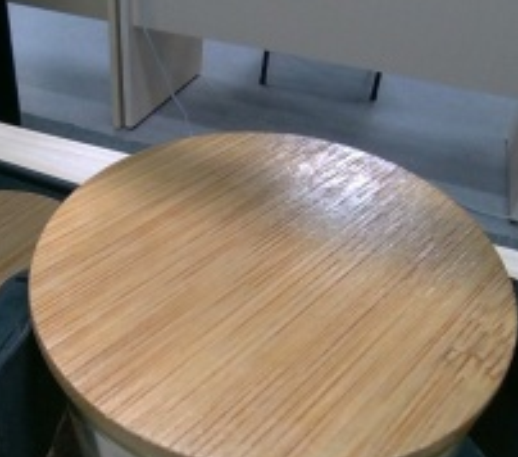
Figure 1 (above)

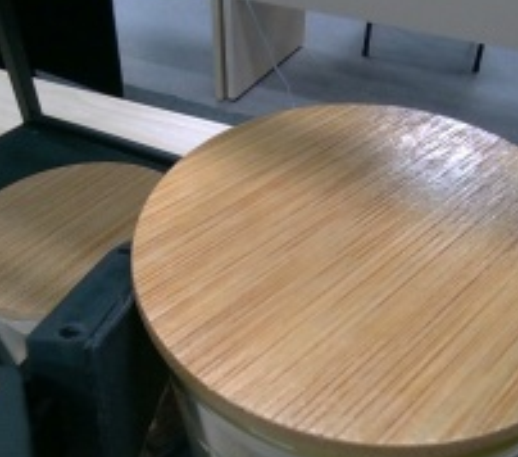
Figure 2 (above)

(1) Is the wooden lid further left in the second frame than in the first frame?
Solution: no
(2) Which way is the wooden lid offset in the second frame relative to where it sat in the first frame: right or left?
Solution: right
